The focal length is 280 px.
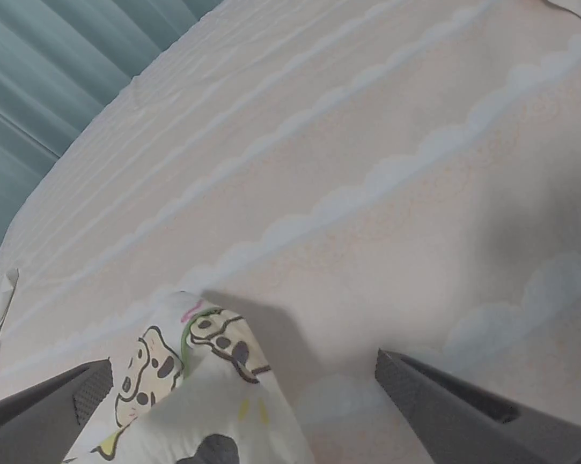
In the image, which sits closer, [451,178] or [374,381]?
[374,381]

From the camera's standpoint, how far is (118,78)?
93.7cm

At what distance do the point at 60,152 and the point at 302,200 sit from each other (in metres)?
1.50

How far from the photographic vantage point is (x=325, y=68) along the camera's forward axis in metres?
0.19

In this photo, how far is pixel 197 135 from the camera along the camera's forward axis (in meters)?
0.24

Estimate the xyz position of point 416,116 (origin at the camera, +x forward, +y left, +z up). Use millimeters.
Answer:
(130, -64, 57)

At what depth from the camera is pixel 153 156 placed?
0.900ft

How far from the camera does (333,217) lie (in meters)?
0.13

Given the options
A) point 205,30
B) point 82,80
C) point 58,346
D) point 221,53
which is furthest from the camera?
point 82,80

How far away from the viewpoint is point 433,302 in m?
0.09

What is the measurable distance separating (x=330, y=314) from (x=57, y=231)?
18.62 inches

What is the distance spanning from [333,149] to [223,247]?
0.264ft

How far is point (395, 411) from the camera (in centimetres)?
7.8

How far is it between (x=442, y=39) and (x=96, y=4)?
1.24 metres

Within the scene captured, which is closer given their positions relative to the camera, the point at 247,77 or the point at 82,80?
the point at 247,77

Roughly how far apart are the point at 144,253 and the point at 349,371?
0.16 meters

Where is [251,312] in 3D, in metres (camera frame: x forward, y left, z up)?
(0.121, 0.017, -0.036)

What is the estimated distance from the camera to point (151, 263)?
0.18 meters

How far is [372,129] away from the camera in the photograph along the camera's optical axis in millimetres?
141

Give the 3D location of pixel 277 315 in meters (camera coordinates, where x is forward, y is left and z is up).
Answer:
(0.115, 0.005, -0.035)

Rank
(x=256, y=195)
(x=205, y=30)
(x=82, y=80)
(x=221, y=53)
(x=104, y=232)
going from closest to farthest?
(x=256, y=195) → (x=104, y=232) → (x=221, y=53) → (x=205, y=30) → (x=82, y=80)

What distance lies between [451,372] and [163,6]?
1296mm

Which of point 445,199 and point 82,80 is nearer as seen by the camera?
point 445,199
